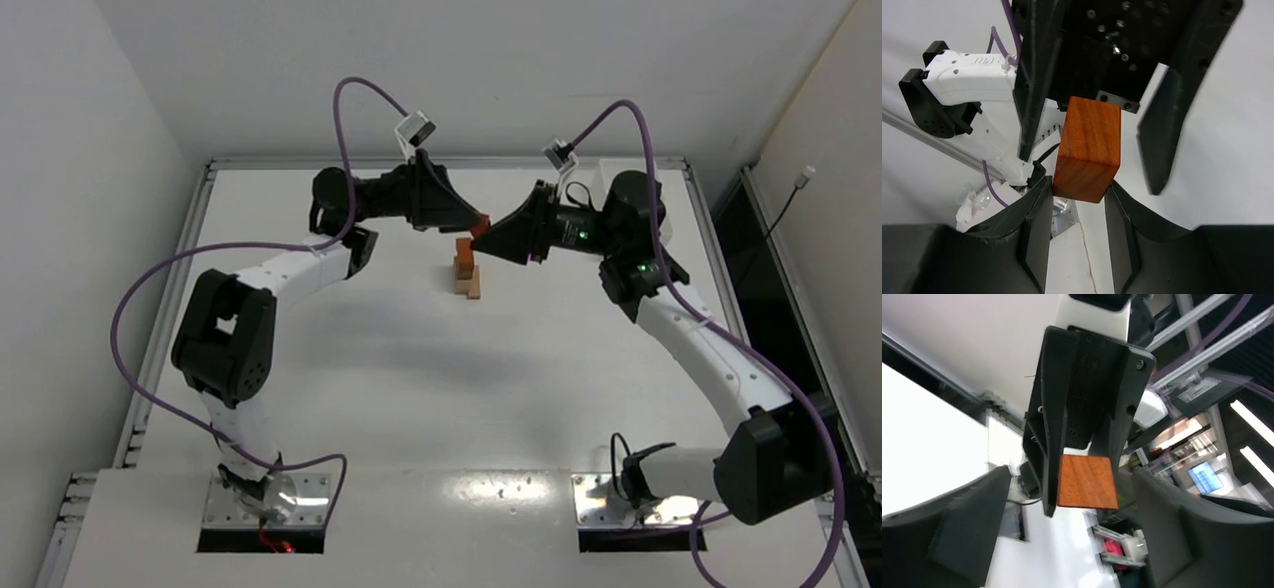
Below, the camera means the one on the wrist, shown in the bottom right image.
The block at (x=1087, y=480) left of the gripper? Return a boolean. False
